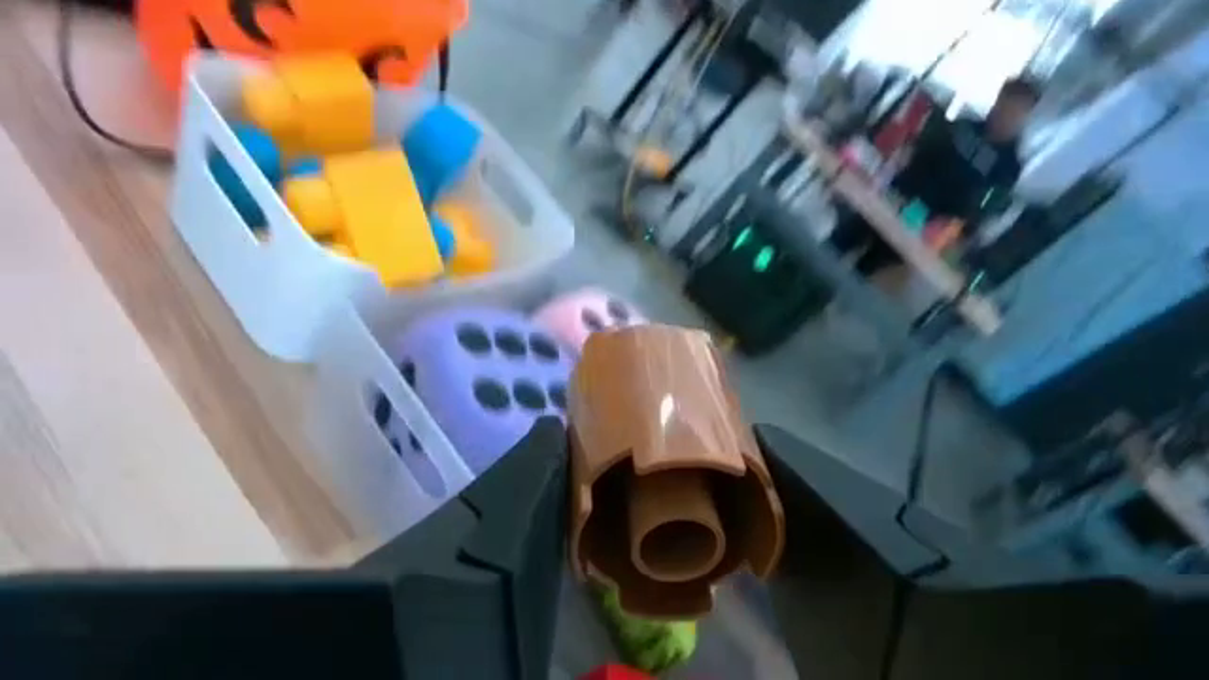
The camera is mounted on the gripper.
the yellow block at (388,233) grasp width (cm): 4.0
